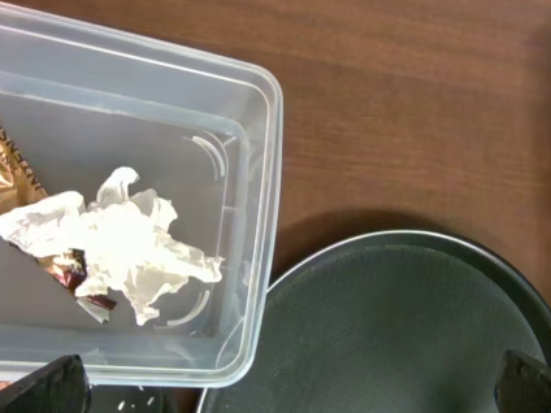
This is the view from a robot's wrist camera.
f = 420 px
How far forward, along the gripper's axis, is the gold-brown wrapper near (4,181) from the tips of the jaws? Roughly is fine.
19 centimeters

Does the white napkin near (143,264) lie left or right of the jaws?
left

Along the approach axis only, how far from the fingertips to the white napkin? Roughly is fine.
17 centimeters

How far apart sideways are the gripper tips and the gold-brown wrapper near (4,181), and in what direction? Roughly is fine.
left 20 centimeters

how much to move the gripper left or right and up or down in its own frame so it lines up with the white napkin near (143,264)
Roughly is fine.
left 10 centimeters and down 7 centimeters

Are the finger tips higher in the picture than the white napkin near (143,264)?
no

